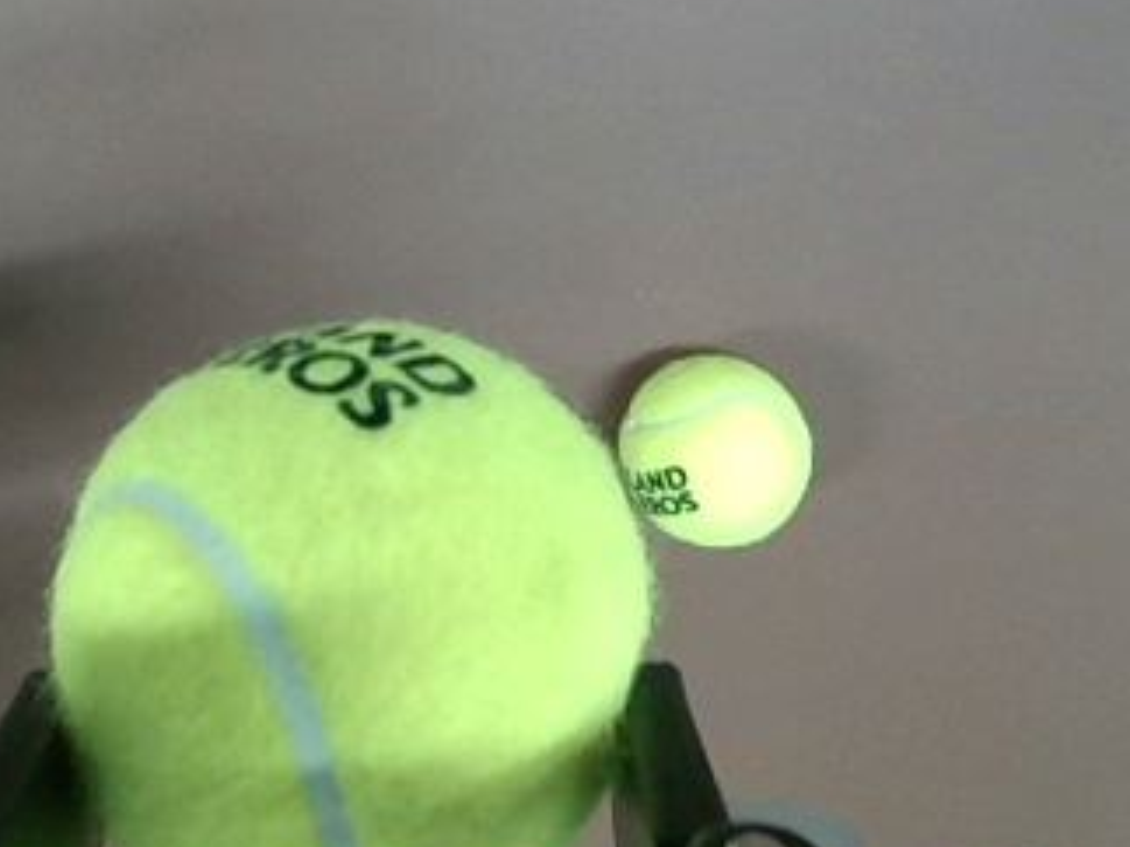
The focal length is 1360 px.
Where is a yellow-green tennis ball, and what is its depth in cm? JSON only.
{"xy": [351, 589], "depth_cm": 12.8}
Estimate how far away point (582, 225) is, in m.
0.495
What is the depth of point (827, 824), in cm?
53.9
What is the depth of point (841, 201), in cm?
49.4
